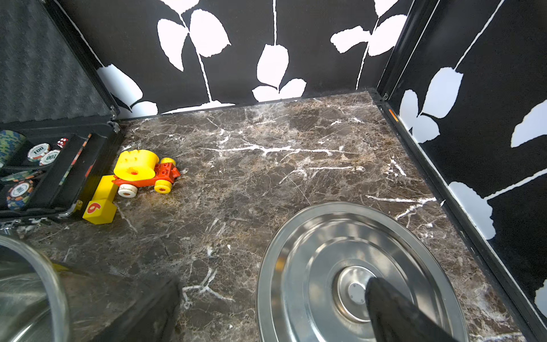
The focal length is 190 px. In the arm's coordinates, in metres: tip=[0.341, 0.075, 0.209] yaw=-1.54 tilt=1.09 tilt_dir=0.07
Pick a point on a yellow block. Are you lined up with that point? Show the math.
Yellow block: at (99, 213)
Spot straight below the gripper: (282, 308)
Offset right in the picture ≈ -0.294 m
Offset up in the picture ≈ 0.118 m
Picture right, in the arm's axes = (cos(yaw), sin(yaw)) = (cos(-1.54), sin(-1.54)) = (0.031, -1.000)
Picture up, in the arm's axes = (-sin(yaw), cos(yaw)) = (1.000, 0.031)
Move = offset right × picture right + offset up × picture up = -0.294 × (0.031, -1.000) + 0.118 × (1.000, 0.031) = (0.109, 0.298) m
New position = tip + move = (0.341, 0.075) + (0.109, 0.298) = (0.450, 0.373) m
Distance to move = √(0.109² + 0.298²) = 0.317 m
Lined up (within 0.02 m)? 0.317 ≥ 0.02, so no
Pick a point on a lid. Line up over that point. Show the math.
Lid: at (340, 244)
Spot straight below the gripper: (282, 308)
Offset right in the picture ≈ 0.088 m
Offset up in the picture ≈ 0.074 m
Picture right, in the arm's axes = (cos(yaw), sin(yaw)) = (cos(-1.54), sin(-1.54)) = (0.031, -1.000)
Picture up, in the arm's axes = (-sin(yaw), cos(yaw)) = (1.000, 0.031)
Move = offset right × picture right + offset up × picture up = 0.088 × (0.031, -1.000) + 0.074 × (1.000, 0.031) = (0.077, -0.086) m
New position = tip + move = (0.341, 0.075) + (0.077, -0.086) = (0.418, -0.011) m
Distance to move = √(0.077² + (-0.086)²) = 0.115 m
Already lined up (within 0.02 m)? 0.115 ≥ 0.02, so no
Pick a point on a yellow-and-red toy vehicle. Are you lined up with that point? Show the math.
Yellow-and-red toy vehicle: at (139, 169)
Spot straight below the gripper: (282, 308)
Offset right in the picture ≈ -0.233 m
Offset up in the picture ≈ 0.178 m
Picture right, in the arm's axes = (cos(yaw), sin(yaw)) = (cos(-1.54), sin(-1.54)) = (0.031, -1.000)
Picture up, in the arm's axes = (-sin(yaw), cos(yaw)) = (1.000, 0.031)
Move = offset right × picture right + offset up × picture up = -0.233 × (0.031, -1.000) + 0.178 × (1.000, 0.031) = (0.171, 0.239) m
New position = tip + move = (0.341, 0.075) + (0.171, 0.239) = (0.512, 0.314) m
Distance to move = √(0.171² + 0.239²) = 0.294 m
Lined up (within 0.02 m)? 0.294 ≥ 0.02, so no
